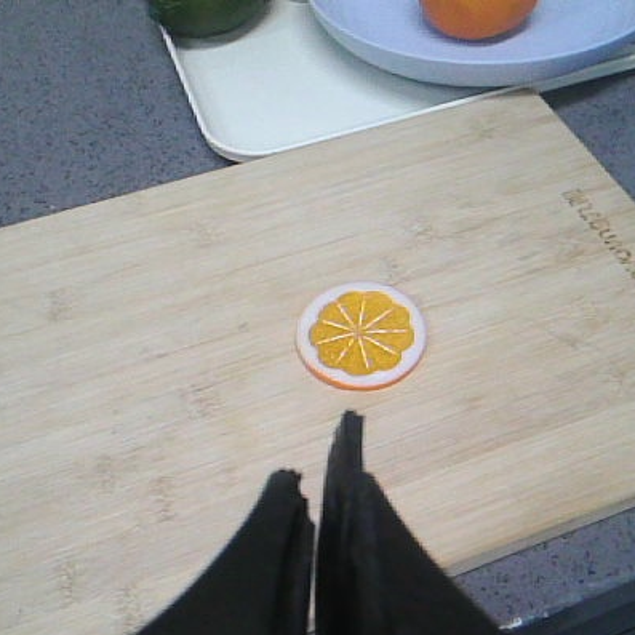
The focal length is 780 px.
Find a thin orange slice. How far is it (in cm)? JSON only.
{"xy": [362, 335], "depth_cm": 34.5}
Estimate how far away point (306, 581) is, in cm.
10.6
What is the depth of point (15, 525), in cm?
29.9
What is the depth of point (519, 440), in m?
0.317
